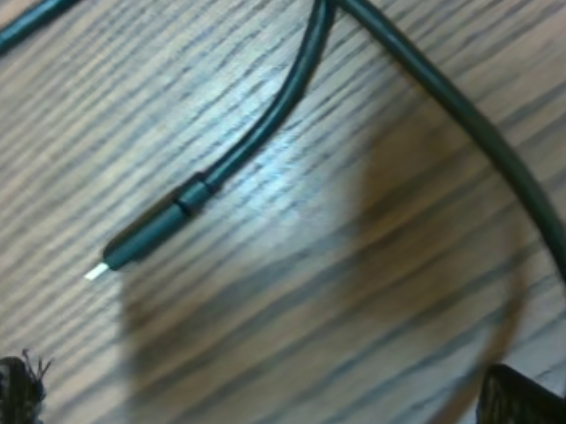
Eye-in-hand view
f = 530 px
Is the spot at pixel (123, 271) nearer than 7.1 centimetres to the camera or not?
No.
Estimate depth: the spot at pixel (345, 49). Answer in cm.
11.8
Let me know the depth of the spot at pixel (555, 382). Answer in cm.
12.1
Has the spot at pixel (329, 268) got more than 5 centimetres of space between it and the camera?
Yes.
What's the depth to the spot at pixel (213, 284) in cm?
12.9
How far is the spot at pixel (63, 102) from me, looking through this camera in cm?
12.8
